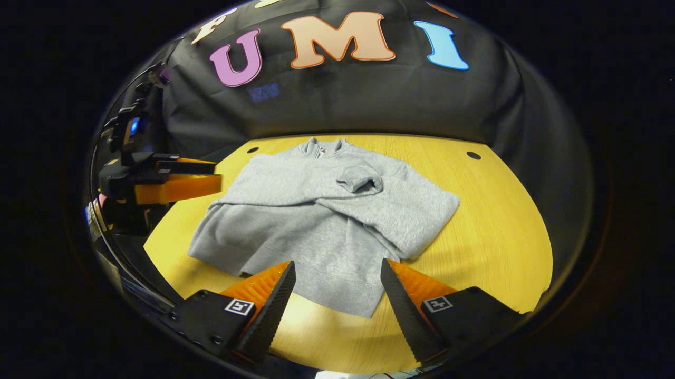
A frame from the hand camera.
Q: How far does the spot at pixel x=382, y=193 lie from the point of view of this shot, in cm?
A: 28.1
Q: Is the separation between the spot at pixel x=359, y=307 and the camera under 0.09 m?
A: no
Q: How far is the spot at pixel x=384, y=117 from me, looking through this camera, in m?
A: 0.532
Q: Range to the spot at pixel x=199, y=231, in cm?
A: 28.1
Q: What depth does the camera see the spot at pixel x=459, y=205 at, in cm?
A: 27.4
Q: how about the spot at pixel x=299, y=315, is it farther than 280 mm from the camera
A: no
